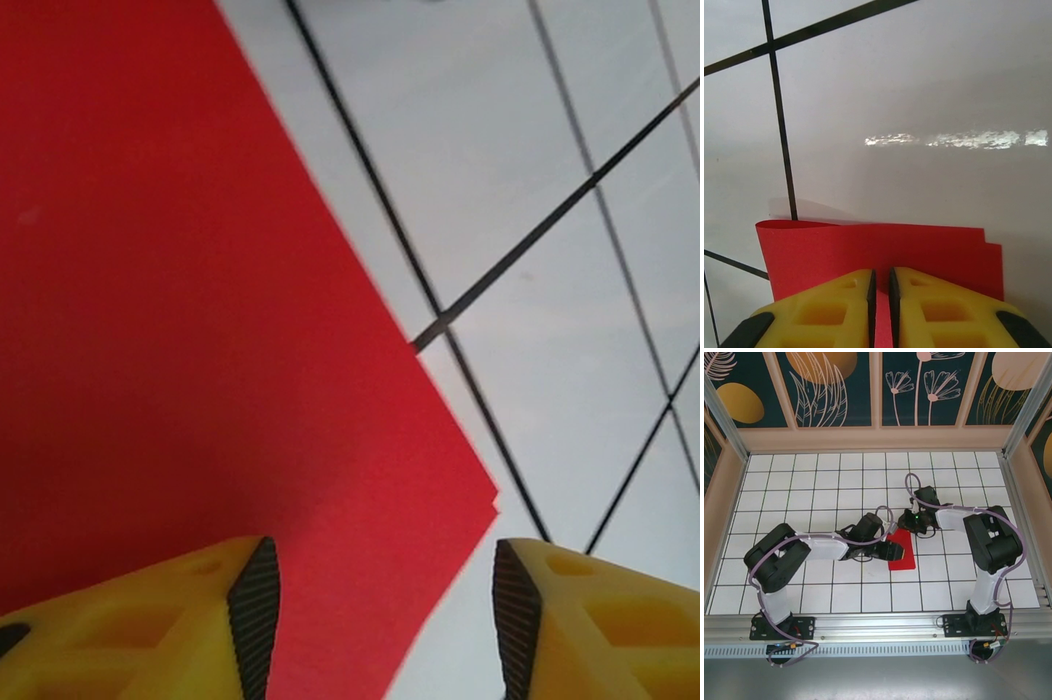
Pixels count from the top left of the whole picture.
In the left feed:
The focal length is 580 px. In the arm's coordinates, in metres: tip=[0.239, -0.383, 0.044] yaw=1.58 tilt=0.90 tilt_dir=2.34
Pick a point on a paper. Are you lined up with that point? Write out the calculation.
Paper: pixel (134, 292)
Spot straight below the gripper: (280, 534)
Offset right in the image ≈ -0.031 m
Offset up in the image ≈ 0.045 m
Image right, in the arm's axes = (cos(yaw), sin(yaw)) = (cos(1.58), sin(1.58)) = (-0.009, 1.000)
Image up, in the arm's axes = (-sin(yaw), cos(yaw)) = (-1.000, -0.009)
Move = offset right · image right + offset up · image up = -0.031 · (-0.009, 1.000) + 0.045 · (-1.000, -0.009) = (-0.045, -0.031) m
New position = tip + move = (0.239, -0.383) + (-0.045, -0.031) = (0.194, -0.414) m
Length of the move = √((-0.045)² + (-0.031)²) = 0.055 m
Lined up (within 0.02 m)? 0.055 ≥ 0.02, so no
